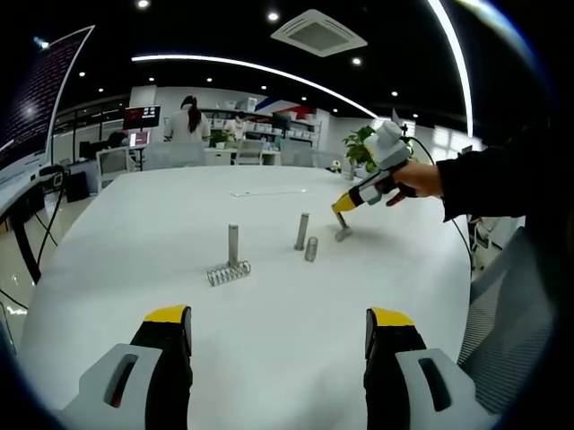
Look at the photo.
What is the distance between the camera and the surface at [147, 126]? 7.1 feet, roughly.
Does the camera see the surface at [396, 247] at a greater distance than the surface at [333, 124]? no
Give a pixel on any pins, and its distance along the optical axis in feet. [234, 245], 0.7 feet
